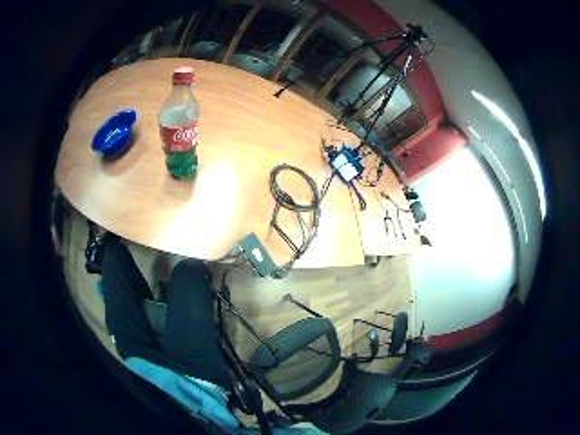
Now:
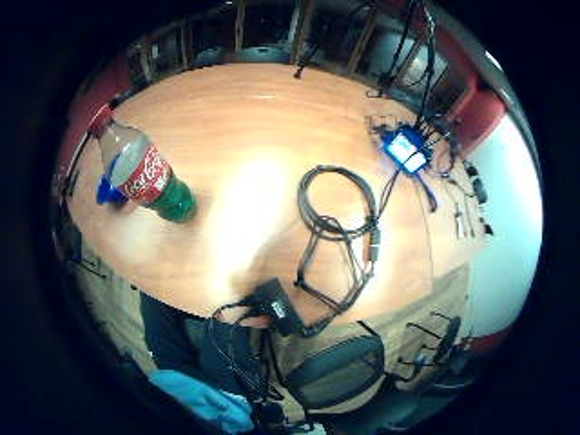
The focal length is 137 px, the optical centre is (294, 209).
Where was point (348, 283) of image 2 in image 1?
[301, 238]
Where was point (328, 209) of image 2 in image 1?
[287, 190]
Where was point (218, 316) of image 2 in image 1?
[204, 257]
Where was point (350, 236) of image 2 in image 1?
[300, 209]
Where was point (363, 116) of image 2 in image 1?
[319, 138]
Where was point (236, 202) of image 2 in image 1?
[226, 175]
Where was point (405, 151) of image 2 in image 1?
[343, 165]
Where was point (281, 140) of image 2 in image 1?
[260, 142]
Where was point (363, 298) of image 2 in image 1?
[311, 251]
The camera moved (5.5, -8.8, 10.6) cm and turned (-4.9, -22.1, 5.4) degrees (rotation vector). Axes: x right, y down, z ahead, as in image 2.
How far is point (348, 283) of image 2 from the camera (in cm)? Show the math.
In image 1: (301, 238)
Lens distortion: too large to triangulate
Depth ≈ 20.9 cm
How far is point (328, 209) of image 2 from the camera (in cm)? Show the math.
In image 1: (287, 190)
Lens distortion: small
With the camera's turn undone = (287, 190) rotated by (4.9, 22.1, -5.4) degrees = (339, 175)
Shift in y = 175 - 209 = -34 px
Pixels from centre = 175 - 209 = -34 px
Depth = (focal length * move down - pixels from centre * move ahead) / shift = (137 * (-8.8) - (-34) * 10.6) / (-34) = (-1205.6 - (-360.4)) / (-34) = -845.2 / (-34) = 24.9 cm
